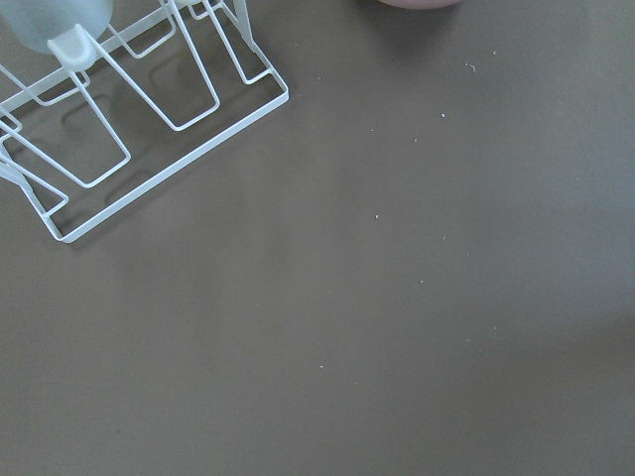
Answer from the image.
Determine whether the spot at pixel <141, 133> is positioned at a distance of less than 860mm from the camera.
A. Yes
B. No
A
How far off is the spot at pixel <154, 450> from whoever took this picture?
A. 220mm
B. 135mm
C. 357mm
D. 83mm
C
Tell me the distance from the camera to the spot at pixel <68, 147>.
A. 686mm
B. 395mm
B
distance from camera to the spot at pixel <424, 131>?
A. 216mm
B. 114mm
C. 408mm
C
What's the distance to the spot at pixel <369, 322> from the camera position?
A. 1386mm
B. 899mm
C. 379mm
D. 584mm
C
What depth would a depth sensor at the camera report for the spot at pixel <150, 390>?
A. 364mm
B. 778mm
A
